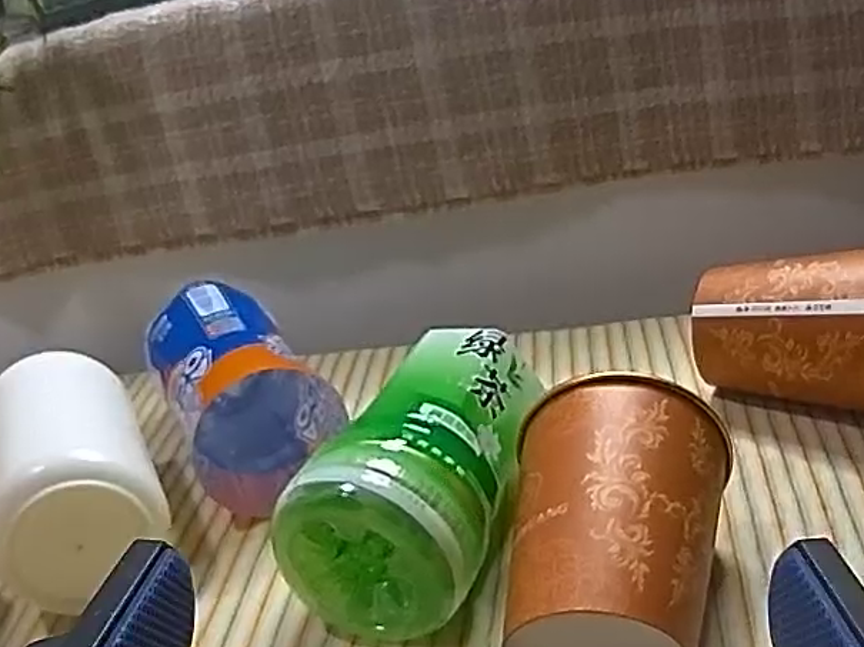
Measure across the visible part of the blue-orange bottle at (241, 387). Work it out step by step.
Real size ≈ 5.3 cm
Edge pixels: (186, 435), (288, 347)
Size in pixels = √((288 − 186)² + (435 − 347)²) = 135 px
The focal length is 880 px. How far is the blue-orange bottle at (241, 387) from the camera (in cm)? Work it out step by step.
Depth = focal length × real size / size in pixels = 880 × 5.3 / 135 = 34.5 cm
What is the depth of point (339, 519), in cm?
25.5
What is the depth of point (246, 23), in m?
0.425
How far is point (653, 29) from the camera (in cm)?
42.3
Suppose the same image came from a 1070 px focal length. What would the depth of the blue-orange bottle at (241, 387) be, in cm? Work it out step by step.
Depth = focal length × real size / size in pixels = 1070 × 5.3 / 135 = 42.0 cm
